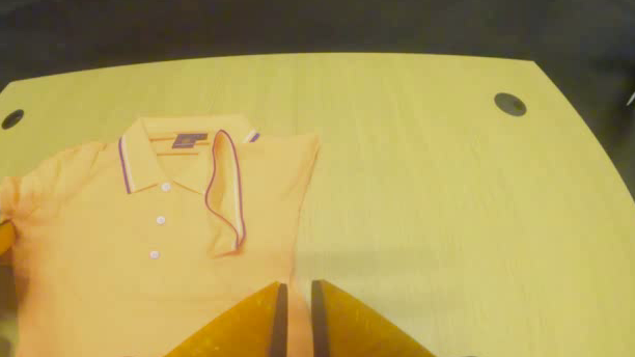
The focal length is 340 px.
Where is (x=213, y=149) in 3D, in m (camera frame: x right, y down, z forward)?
(-0.114, -0.034, 0.350)

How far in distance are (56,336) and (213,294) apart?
0.17 metres

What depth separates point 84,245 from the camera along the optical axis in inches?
11.33

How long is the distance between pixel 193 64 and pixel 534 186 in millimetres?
574

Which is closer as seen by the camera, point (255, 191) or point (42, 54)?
point (255, 191)

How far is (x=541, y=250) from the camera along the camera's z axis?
28.6 centimetres

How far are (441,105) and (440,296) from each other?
309 mm

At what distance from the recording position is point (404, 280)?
279mm

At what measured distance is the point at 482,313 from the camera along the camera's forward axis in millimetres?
249

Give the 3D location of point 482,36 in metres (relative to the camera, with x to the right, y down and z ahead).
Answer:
(0.311, -0.284, 0.506)

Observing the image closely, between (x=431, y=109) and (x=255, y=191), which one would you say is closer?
(x=255, y=191)

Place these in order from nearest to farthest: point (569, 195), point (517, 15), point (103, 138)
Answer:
1. point (569, 195)
2. point (103, 138)
3. point (517, 15)

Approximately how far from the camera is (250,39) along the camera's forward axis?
0.51 meters

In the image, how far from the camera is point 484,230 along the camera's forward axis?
1.015 feet

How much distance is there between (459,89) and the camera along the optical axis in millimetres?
477

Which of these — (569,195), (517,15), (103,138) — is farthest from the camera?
(517,15)

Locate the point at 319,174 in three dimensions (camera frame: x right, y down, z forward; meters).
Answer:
(0.002, -0.004, 0.367)

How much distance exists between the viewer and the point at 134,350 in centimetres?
21.9

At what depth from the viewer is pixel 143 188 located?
0.34 metres

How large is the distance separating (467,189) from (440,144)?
0.08 m

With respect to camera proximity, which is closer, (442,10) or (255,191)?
(255,191)

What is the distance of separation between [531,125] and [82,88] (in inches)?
30.60

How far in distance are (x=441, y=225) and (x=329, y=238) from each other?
113 millimetres
